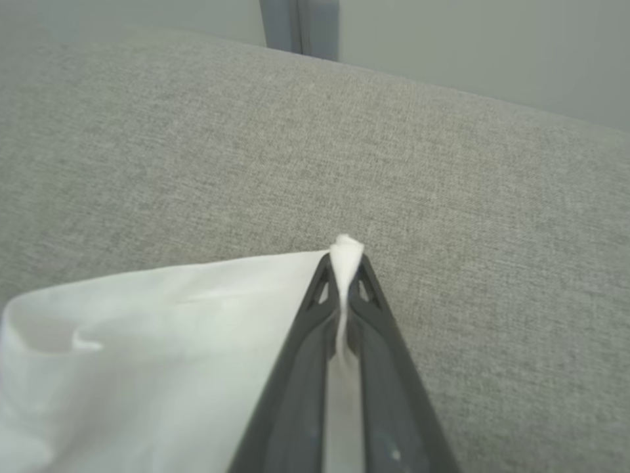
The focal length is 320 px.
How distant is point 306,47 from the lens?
45.5 centimetres

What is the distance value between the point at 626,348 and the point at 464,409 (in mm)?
63

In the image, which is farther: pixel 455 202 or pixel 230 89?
pixel 230 89

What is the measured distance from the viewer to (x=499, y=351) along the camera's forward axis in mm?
103

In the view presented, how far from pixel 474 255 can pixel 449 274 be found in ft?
0.044

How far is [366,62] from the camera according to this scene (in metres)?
0.447

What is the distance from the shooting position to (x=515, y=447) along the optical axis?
0.091 meters

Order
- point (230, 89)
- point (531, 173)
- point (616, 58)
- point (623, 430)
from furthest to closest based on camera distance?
1. point (616, 58)
2. point (230, 89)
3. point (531, 173)
4. point (623, 430)

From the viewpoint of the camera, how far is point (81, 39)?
18.5 centimetres

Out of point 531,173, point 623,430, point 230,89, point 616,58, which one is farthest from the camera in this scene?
point 616,58

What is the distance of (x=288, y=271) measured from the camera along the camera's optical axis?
114 millimetres

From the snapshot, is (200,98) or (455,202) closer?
(455,202)

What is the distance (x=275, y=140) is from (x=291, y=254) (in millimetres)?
57

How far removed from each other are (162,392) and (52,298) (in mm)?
51

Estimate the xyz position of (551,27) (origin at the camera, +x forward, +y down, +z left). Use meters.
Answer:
(0.331, -0.229, -0.259)

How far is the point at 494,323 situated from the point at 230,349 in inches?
3.47

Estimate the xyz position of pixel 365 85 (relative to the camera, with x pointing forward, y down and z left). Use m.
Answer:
(0.166, -0.078, -0.026)

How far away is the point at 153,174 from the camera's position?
0.442ft

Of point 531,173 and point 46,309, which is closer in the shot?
point 46,309

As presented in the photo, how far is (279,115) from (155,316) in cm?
10.1

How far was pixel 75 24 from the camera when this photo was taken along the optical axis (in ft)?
0.633

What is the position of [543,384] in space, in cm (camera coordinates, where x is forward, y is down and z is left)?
(9.8, 4.7, -7.3)

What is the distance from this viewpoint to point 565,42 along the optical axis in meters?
0.338
